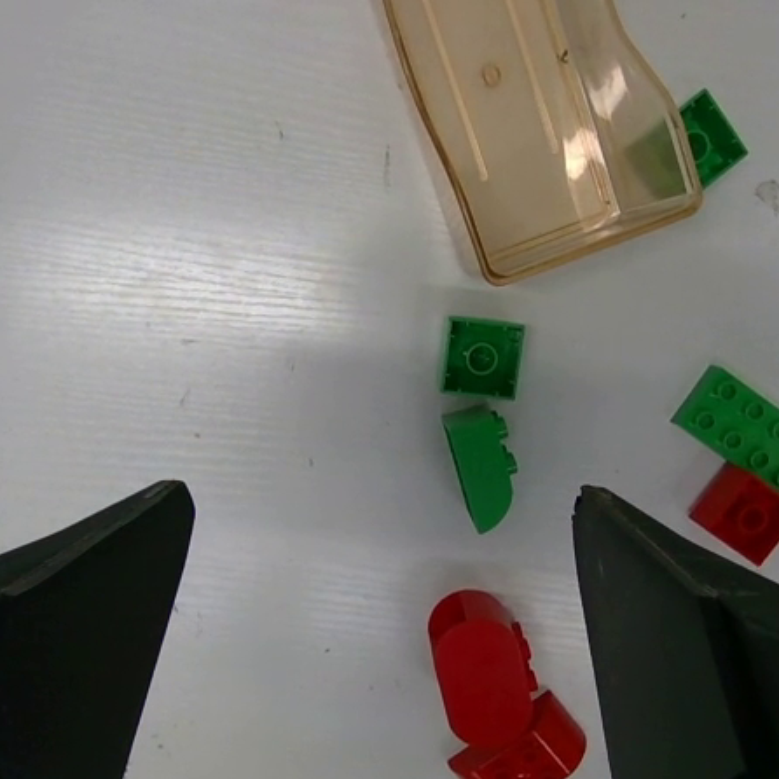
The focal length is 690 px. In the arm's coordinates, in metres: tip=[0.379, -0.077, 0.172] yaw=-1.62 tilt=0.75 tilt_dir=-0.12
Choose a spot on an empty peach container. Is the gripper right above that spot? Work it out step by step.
Empty peach container: pixel (538, 158)
Where the gripper would land: (364, 415)
Offset right in the image ≈ 0.074 m
Offset up in the image ≈ 0.110 m
Image right, in the arm's axes = (cos(yaw), sin(yaw)) = (cos(-1.62), sin(-1.62)) = (-0.049, -0.999)
Image up, in the arm's axes = (-sin(yaw), cos(yaw)) = (0.999, -0.049)
Move = offset right * image right + offset up * image up = 0.074 * (-0.049, -0.999) + 0.110 * (0.999, -0.049) = (0.106, -0.079) m
Goal = tip + move = (0.379, -0.077) + (0.106, -0.079) = (0.485, -0.156) m
Length of the move = sqrt(0.106^2 + (-0.079)^2) = 0.132 m
Lined up (within 0.02 m)? 0.132 >= 0.02, so no
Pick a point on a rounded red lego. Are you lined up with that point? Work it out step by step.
Rounded red lego: pixel (481, 669)
Where the gripper would land: (364, 415)
Offset right in the image ≈ 0.049 m
Offset up in the image ≈ -0.108 m
Image right, in the arm's axes = (cos(yaw), sin(yaw)) = (cos(-1.62), sin(-1.62)) = (-0.049, -0.999)
Image up, in the arm's axes = (-sin(yaw), cos(yaw)) = (0.999, -0.049)
Move = offset right * image right + offset up * image up = 0.049 * (-0.049, -0.999) + (-0.108) * (0.999, -0.049) = (-0.110, -0.044) m
Goal = tip + move = (0.379, -0.077) + (-0.110, -0.044) = (0.269, -0.121) m
Length of the move = sqrt((-0.110)^2 + (-0.044)^2) = 0.118 m
Lined up (within 0.02 m)? 0.118 >= 0.02, so no
